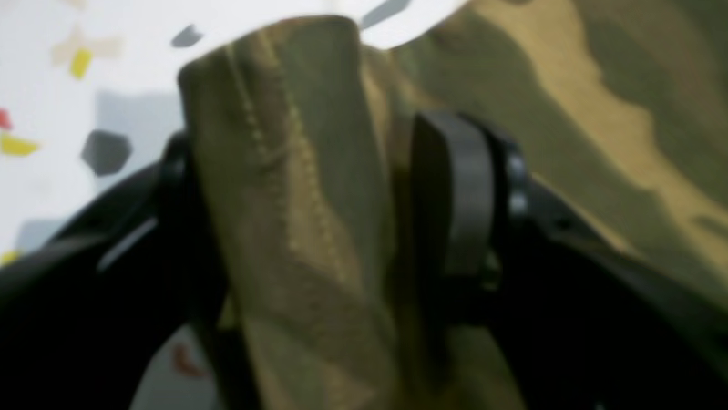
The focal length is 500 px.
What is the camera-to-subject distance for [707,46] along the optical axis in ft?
0.43

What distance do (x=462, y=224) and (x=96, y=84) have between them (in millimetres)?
115

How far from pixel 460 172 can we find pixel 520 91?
6.1 cm

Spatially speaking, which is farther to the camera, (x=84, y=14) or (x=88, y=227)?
(x=84, y=14)

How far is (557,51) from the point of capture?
13.4 cm

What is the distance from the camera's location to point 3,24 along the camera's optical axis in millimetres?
138

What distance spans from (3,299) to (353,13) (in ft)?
0.36

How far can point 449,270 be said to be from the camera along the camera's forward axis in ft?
0.29

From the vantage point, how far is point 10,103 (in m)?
0.14

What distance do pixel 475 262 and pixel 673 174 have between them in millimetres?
80

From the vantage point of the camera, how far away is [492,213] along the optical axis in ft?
0.28

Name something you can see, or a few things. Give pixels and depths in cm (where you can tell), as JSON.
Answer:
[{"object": "shirt", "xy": [292, 235]}, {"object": "cloth", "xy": [702, 79], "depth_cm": 13.2}]

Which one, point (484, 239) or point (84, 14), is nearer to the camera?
point (484, 239)

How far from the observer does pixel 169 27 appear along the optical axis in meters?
0.14

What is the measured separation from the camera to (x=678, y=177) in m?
0.13

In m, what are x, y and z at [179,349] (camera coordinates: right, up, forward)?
(-0.051, -0.040, 0.136)

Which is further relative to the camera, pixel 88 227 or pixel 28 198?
pixel 28 198

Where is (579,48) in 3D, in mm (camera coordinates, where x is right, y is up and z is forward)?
(58, 42, 135)
